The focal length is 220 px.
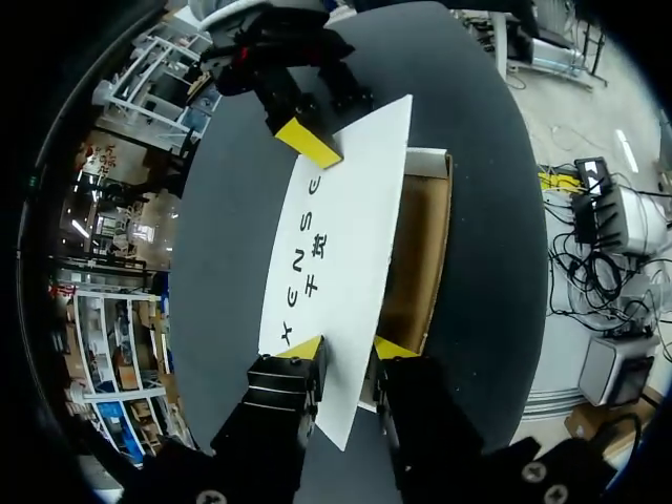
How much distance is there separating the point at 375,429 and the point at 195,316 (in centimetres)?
38.0

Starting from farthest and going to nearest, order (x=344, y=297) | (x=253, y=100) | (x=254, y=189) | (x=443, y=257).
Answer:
1. (x=253, y=100)
2. (x=254, y=189)
3. (x=443, y=257)
4. (x=344, y=297)

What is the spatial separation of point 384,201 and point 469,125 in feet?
0.525

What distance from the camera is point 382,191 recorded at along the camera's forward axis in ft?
0.338

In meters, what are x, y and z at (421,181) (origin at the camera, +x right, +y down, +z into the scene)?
(0.065, -0.067, 0.173)

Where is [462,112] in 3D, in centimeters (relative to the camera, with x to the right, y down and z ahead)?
(12.0, -15.1, 16.7)

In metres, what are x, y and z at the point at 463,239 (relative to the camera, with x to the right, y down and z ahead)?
(0.096, -0.016, 0.162)

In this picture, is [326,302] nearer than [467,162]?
Yes

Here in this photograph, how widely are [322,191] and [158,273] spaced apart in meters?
2.592

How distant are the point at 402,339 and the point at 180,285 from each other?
1.641 feet

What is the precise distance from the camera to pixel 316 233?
0.137m

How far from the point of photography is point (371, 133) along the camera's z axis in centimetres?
11.2

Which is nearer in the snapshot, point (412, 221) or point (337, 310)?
point (337, 310)

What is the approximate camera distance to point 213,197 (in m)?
0.362

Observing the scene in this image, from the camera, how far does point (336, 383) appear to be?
0.110 metres

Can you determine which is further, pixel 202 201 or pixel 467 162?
pixel 202 201

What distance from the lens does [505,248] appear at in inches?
5.67

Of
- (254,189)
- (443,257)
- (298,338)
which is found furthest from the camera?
(254,189)

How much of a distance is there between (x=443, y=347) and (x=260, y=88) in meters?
0.225

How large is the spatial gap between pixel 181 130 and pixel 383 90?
305.8 cm

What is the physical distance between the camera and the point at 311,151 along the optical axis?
0.402ft

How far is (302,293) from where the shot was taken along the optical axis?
0.140 m

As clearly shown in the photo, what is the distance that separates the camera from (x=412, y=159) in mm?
156
